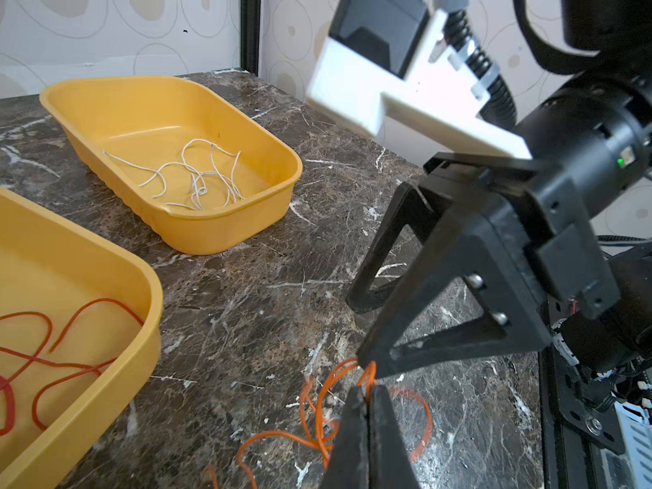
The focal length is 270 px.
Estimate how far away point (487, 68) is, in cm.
11.5
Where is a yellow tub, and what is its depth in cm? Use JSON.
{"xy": [135, 117], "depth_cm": 34.5}
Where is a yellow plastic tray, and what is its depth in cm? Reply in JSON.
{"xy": [48, 267], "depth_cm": 21.4}
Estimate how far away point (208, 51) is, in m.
0.573
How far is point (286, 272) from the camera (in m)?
0.294
